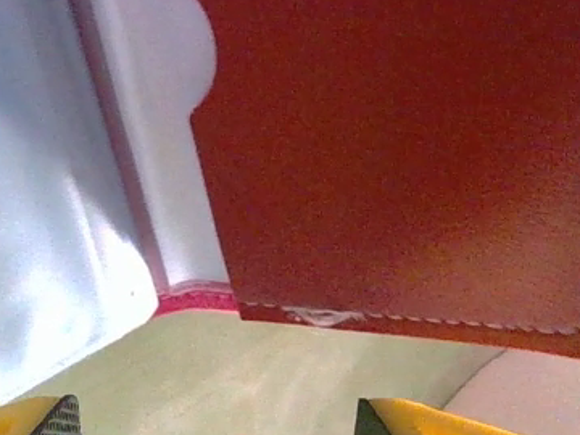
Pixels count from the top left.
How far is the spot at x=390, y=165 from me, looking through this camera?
Roughly 8.8 cm.
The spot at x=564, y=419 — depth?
It's 18.4 cm away.
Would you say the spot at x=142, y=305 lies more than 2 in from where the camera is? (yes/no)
Yes.
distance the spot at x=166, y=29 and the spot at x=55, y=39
It's about 1.6 cm.
